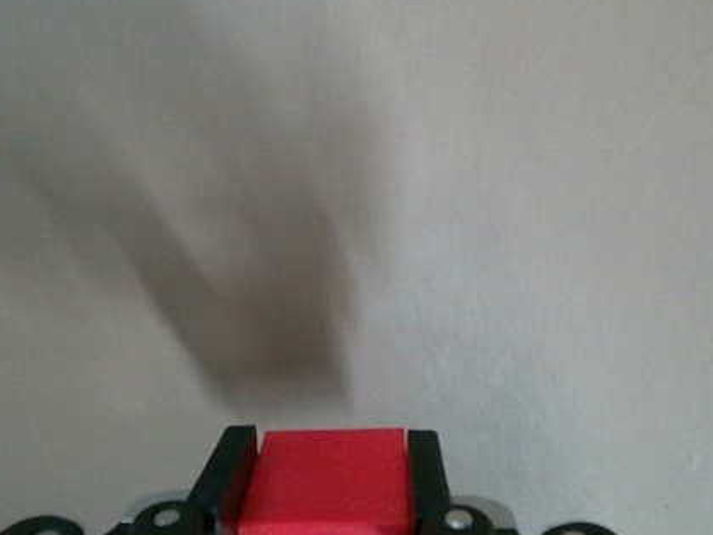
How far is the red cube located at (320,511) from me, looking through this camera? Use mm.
128 millimetres.
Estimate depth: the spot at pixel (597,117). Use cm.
19.5 centimetres.
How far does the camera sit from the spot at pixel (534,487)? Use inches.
9.1 inches.
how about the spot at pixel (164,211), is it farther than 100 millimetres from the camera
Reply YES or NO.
YES.
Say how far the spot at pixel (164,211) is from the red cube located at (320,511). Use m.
0.104 metres.
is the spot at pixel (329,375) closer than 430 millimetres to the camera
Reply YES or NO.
YES.
